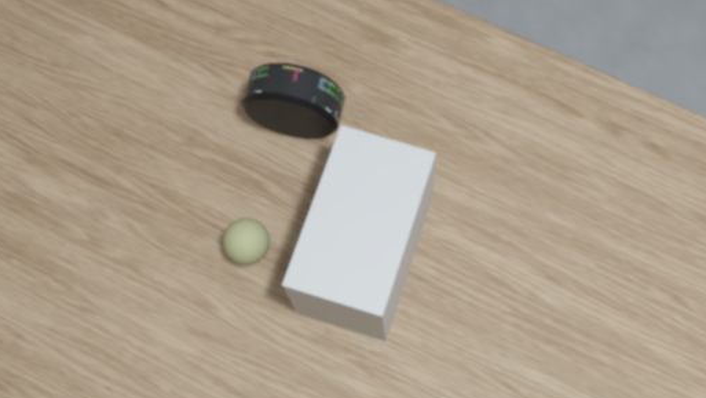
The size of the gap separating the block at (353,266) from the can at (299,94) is 0.026 m.
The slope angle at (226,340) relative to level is 0°.
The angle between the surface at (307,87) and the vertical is 67°.
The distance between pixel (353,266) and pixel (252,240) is 0.115 m.
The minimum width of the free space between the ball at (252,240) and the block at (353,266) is 0.039 m.
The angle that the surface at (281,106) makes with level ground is 89°.
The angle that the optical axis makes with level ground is 71°.
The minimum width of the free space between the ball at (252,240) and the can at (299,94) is 0.087 m.
